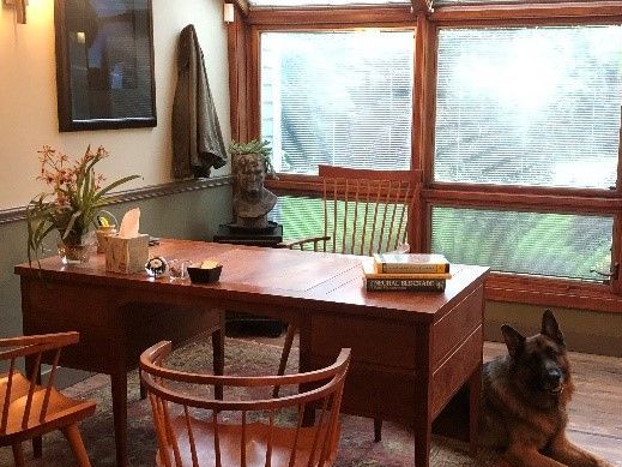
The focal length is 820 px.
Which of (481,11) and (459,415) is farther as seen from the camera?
(481,11)

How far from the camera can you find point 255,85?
508 centimetres

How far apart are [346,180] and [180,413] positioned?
1.40m

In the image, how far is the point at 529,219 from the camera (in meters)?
4.49

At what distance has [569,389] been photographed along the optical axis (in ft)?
9.96

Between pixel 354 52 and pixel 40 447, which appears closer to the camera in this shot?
pixel 40 447

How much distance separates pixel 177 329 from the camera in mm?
3237

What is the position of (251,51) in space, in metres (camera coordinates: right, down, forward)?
(-0.36, -1.11, 5.06)

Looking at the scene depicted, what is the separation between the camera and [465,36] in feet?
14.9

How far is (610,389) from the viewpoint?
3775mm

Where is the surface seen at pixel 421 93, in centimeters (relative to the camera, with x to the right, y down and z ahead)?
(62, -79, 464)

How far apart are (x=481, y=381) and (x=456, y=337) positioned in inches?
18.4

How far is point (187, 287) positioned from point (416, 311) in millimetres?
764

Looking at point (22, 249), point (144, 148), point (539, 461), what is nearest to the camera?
point (539, 461)

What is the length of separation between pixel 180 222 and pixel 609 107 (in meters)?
2.39

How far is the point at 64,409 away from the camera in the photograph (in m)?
2.44

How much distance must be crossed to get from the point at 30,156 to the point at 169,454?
201 cm

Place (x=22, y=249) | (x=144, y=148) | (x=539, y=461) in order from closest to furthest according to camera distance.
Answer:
(x=539, y=461) < (x=22, y=249) < (x=144, y=148)

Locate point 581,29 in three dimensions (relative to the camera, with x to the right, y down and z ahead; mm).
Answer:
(1414, -1062, 4263)

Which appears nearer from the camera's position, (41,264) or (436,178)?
(41,264)

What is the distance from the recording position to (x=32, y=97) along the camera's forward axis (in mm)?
3592

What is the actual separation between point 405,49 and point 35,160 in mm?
2165

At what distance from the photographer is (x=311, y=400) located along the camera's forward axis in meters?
1.86
